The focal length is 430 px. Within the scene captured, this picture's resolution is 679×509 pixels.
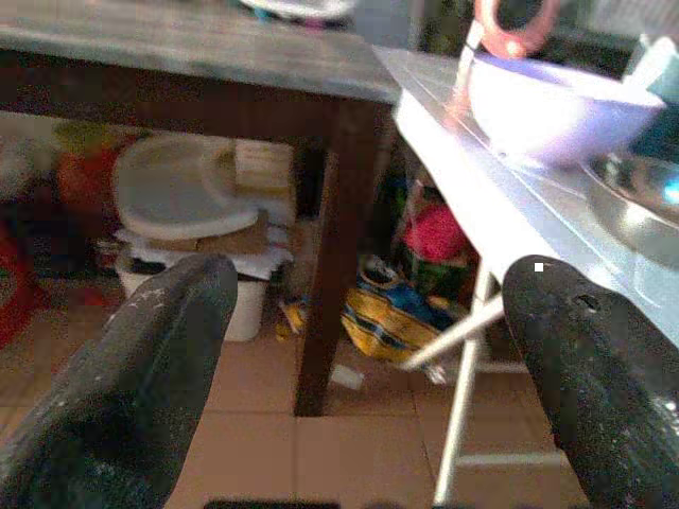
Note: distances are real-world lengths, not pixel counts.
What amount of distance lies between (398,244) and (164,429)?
3.148 ft

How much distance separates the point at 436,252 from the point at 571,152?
2.145 ft

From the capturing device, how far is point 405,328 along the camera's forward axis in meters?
0.894

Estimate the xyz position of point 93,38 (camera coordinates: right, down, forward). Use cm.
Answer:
(-26.3, -22.7, 45.4)

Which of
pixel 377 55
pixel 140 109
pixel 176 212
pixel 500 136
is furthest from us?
pixel 176 212

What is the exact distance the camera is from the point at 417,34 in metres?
0.958

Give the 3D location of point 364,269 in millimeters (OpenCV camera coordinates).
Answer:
(51, 38, 990)

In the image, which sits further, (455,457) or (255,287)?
(255,287)

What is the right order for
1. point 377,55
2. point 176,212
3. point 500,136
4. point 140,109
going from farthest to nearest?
point 176,212 → point 377,55 → point 140,109 → point 500,136

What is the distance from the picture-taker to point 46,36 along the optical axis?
0.434m

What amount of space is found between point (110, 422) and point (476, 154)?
323mm

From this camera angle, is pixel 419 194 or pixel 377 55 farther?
pixel 419 194

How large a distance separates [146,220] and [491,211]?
2.486 ft

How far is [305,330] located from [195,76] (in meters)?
0.448

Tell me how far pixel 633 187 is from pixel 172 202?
839mm

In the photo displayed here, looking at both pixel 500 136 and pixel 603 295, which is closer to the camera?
pixel 603 295

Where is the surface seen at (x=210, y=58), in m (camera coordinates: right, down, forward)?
(-0.141, -0.209, 0.461)

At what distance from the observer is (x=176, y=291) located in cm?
7.3

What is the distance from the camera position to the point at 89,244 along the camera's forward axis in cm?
100.7

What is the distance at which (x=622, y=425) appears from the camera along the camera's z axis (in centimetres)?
6.1

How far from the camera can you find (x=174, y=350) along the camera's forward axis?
67 millimetres

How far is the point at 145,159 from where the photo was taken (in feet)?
3.336

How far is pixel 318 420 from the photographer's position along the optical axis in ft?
2.921
